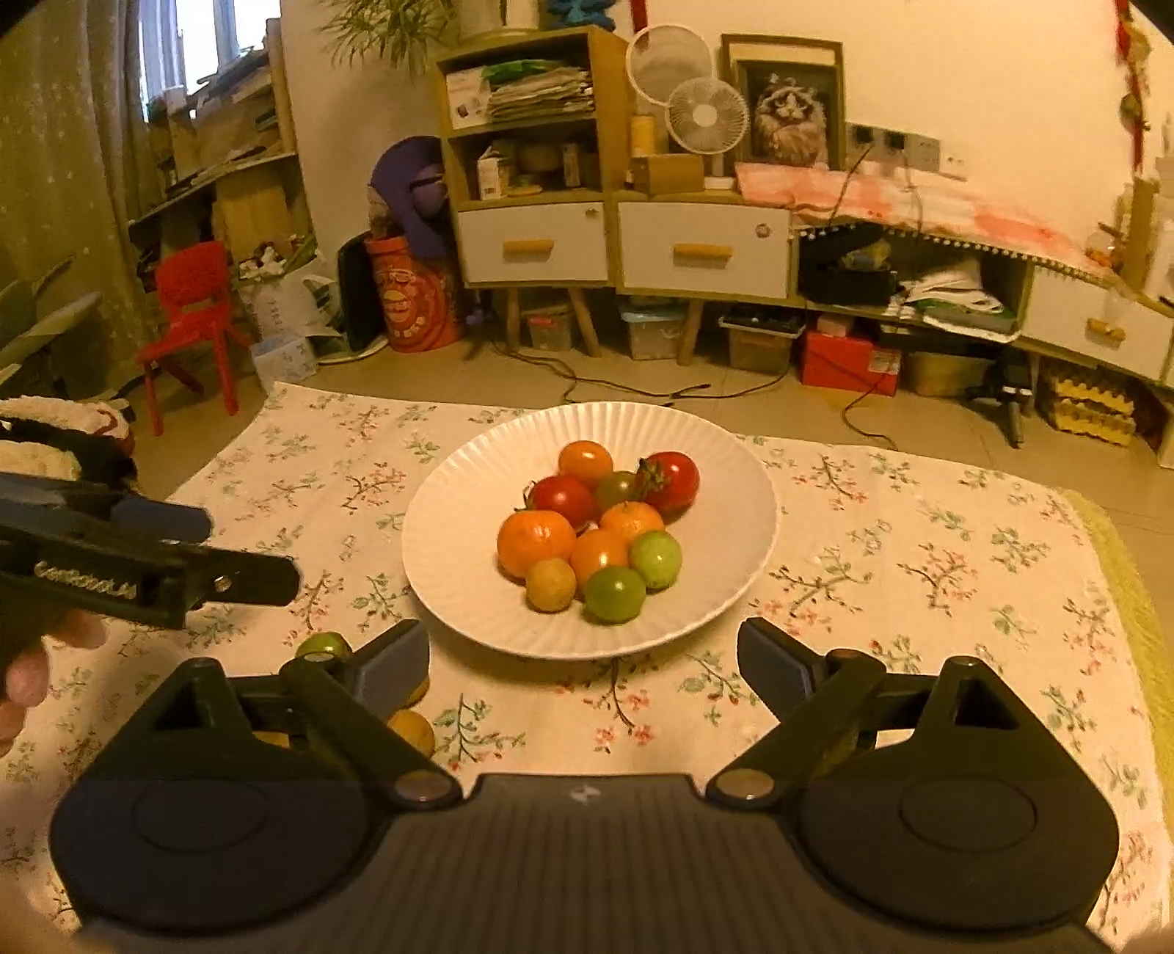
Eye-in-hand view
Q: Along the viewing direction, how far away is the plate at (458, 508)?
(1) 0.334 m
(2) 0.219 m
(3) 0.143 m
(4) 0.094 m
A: 1
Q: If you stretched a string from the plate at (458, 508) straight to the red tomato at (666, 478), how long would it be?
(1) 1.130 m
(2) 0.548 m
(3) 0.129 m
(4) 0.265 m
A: 3
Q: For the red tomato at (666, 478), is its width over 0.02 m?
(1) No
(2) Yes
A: 2
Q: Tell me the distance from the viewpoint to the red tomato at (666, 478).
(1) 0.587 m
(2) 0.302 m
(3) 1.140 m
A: 2
